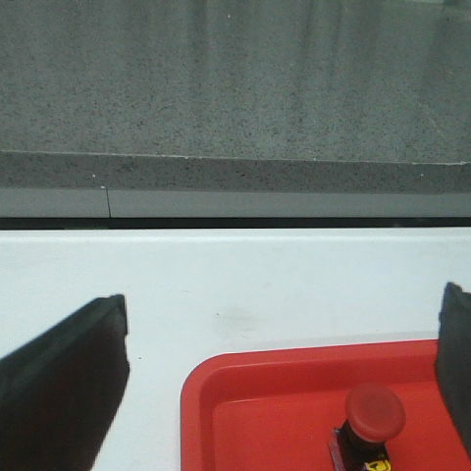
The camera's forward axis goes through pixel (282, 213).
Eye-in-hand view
Express the location of the red button relative to the camera as a 3D vector in centimeters, with the axes being x forward, y left, z up.
Answer: 30.3, -5.9, -12.7
